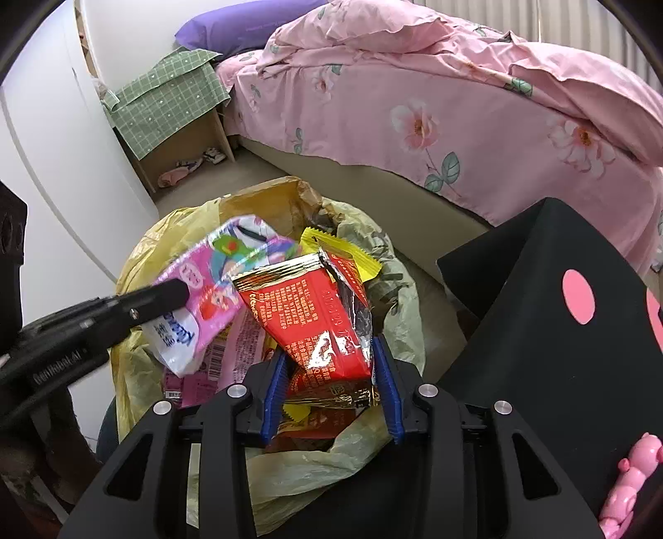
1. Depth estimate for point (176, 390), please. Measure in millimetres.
Approximately 141 millimetres.
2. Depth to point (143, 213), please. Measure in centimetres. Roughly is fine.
Approximately 92 centimetres.
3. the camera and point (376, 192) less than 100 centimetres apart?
Yes.
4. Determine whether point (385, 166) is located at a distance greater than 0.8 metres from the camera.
No.
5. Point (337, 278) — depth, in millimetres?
Approximately 120 millimetres.
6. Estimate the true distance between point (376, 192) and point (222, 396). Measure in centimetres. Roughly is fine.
Approximately 67 centimetres.
